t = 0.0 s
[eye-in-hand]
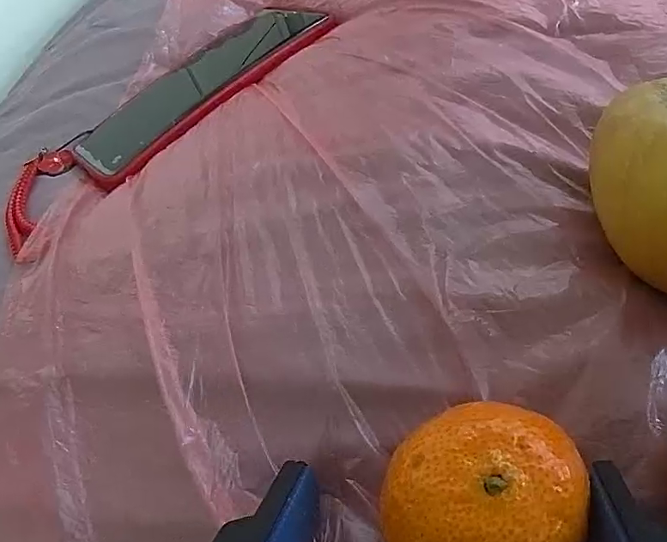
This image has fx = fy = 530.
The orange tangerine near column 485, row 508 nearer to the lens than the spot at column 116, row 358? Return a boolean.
True
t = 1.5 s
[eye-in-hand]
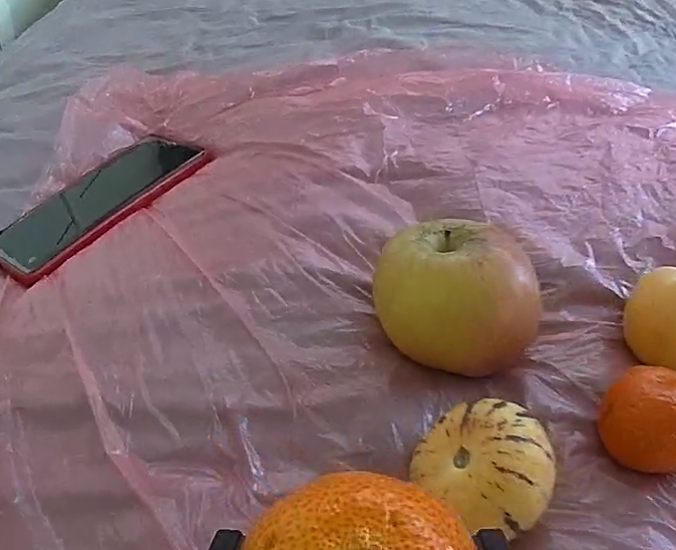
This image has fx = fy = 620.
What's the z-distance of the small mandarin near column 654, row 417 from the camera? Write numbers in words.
Eight inches
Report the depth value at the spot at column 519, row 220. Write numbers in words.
Twelve inches
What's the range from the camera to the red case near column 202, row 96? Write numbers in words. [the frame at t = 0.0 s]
Ten inches
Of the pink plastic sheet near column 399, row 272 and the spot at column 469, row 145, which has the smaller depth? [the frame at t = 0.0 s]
The pink plastic sheet near column 399, row 272
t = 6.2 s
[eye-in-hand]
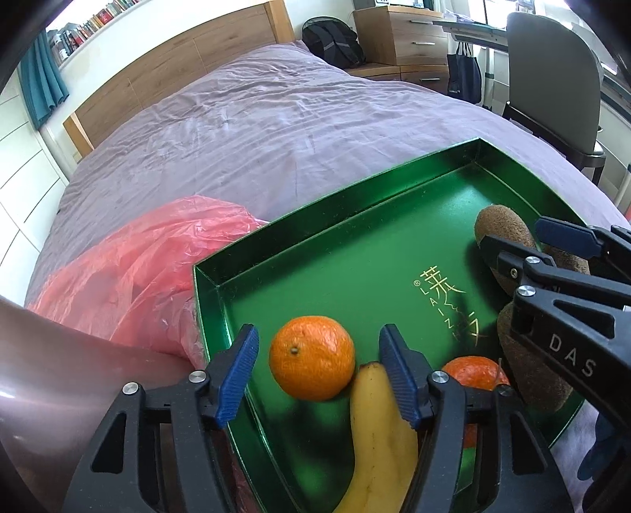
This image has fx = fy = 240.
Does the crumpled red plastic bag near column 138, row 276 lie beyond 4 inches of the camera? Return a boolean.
True
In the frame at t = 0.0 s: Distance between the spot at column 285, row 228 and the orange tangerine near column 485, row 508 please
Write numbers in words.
Four inches
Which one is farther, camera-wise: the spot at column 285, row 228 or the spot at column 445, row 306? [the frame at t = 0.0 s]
The spot at column 285, row 228
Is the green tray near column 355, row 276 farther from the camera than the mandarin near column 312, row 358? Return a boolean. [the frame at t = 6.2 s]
True
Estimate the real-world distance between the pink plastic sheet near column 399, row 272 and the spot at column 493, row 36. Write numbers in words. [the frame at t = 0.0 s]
Five inches
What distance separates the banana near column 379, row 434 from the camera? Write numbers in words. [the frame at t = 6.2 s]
Three inches
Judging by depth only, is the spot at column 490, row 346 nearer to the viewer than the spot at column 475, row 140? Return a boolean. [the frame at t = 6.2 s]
True
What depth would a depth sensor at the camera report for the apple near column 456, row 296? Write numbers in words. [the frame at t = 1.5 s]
Ten inches
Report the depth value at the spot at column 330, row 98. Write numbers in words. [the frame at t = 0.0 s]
Eight inches
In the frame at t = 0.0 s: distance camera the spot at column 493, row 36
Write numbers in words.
Eight inches
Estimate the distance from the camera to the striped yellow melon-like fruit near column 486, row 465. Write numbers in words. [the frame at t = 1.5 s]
Seven inches
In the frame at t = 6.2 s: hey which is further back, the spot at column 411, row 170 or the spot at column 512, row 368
The spot at column 411, row 170
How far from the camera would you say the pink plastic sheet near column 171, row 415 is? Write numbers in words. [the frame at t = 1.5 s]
Nine inches
